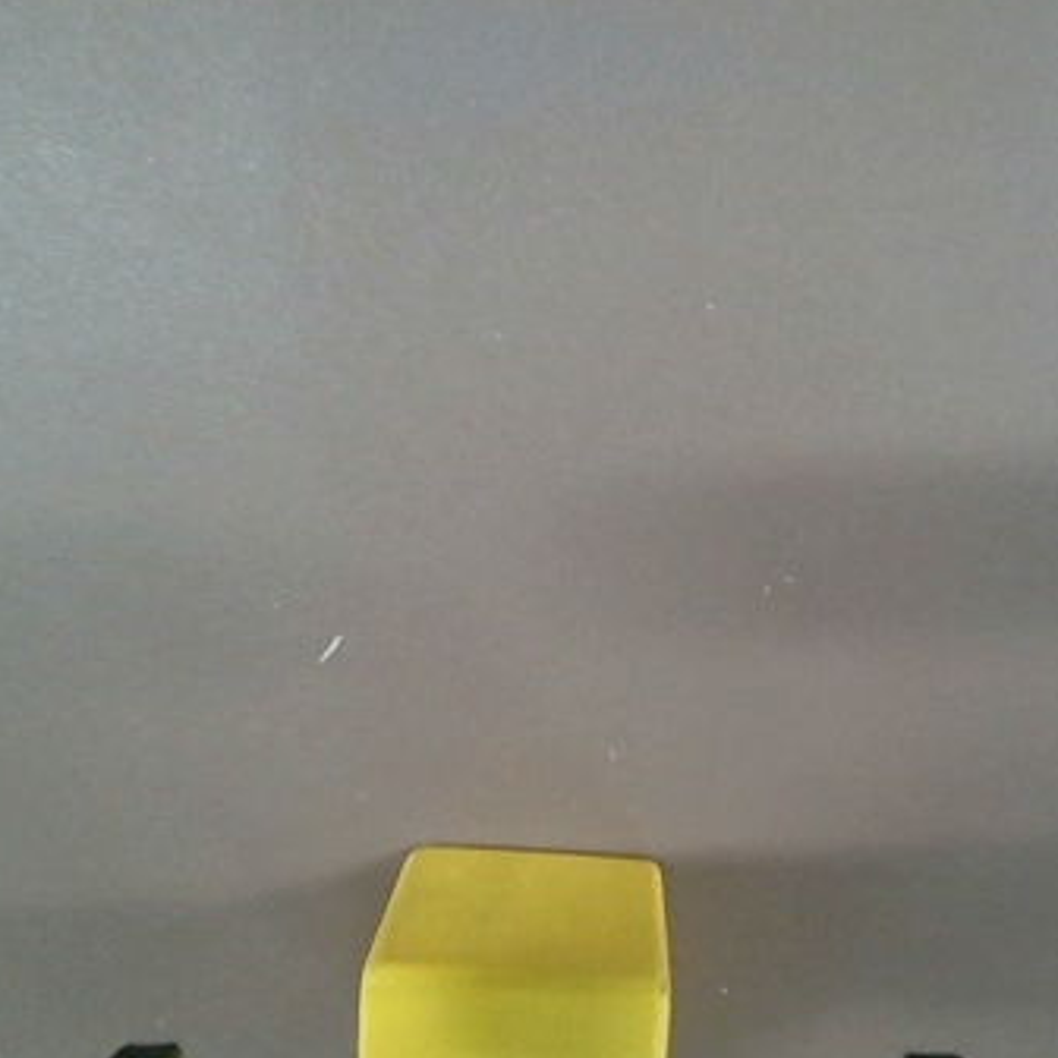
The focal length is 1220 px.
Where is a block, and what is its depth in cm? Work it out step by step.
Position in the image: (517, 1050)
Endpoints: (360, 1035), (668, 1051)
Span in pixels = sqrt((668 - 360)**2 + (1051 - 1035)**2) = 308 px
Actual span ~ 5.0 cm
Distance from the camera = focal length * actual span / span in pixels = 1220 * 5.0 / 308 = 19.8 cm
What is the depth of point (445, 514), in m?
0.221
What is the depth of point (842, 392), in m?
0.216
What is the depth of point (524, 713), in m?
0.230
